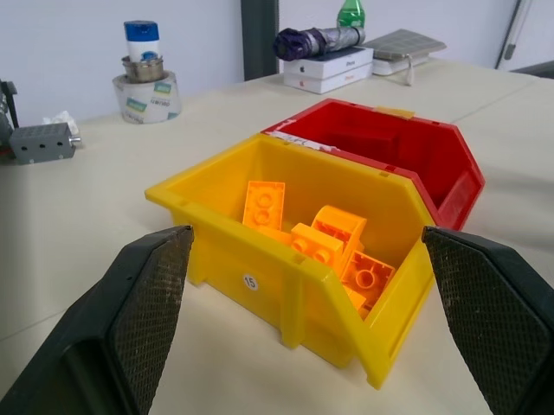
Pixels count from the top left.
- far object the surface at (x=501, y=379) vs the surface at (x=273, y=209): The surface at (x=273, y=209).
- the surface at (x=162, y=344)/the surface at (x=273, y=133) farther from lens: The surface at (x=273, y=133).
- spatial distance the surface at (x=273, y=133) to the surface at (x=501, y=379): 9.9 inches.
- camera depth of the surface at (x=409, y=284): 7.8 inches.
